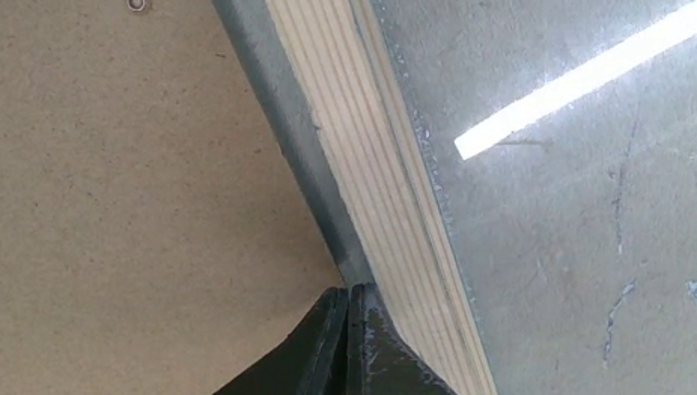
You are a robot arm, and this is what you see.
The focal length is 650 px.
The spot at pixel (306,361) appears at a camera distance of 97 mm.
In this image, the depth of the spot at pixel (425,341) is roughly 165 mm.
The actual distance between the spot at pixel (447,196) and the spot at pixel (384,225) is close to 19 mm.
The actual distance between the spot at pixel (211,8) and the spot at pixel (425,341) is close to 95 mm.
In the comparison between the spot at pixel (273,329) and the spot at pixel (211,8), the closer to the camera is the spot at pixel (211,8).
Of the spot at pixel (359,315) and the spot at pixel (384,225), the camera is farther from the spot at pixel (384,225).
